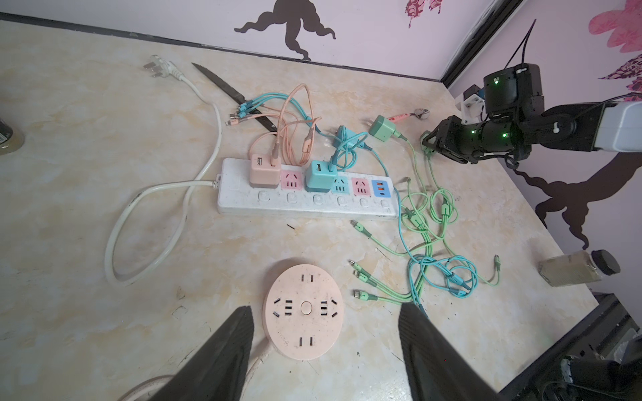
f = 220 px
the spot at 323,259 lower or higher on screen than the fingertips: higher
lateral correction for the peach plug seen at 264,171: left
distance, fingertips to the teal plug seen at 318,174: 24 centimeters
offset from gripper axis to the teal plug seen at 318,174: left: 1 centimeter, down: 4 centimeters
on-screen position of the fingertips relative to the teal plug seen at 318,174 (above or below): below
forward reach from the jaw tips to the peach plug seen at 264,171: 22 centimeters
